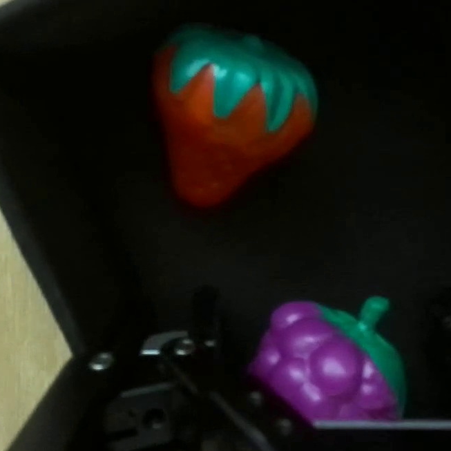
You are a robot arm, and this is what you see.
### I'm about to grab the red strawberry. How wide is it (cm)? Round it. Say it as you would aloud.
Four centimetres.

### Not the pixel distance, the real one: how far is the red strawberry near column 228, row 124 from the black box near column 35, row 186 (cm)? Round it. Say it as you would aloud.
Five centimetres.

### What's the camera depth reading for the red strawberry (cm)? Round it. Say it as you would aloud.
Twelve centimetres.

